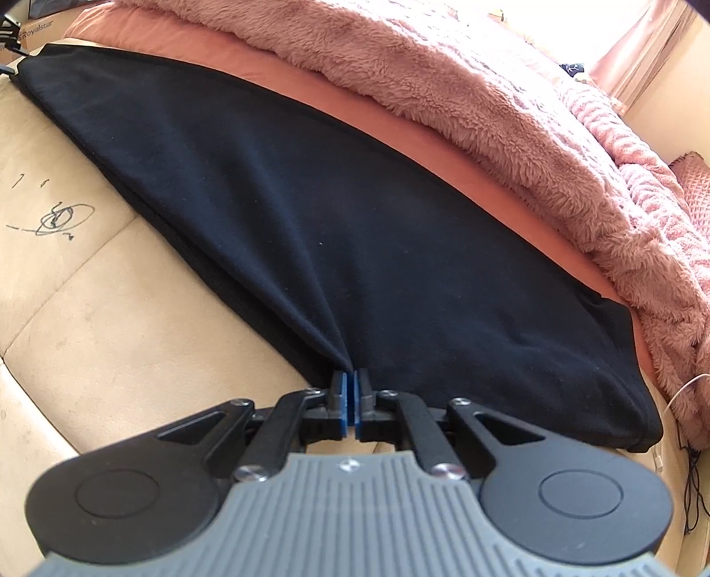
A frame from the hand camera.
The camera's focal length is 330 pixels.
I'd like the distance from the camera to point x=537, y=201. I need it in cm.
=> 34
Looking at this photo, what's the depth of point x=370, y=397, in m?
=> 0.11
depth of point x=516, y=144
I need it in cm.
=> 31
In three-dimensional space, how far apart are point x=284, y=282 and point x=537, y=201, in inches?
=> 13
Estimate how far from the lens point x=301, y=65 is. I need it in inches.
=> 13
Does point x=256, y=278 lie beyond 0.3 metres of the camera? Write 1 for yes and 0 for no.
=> 0
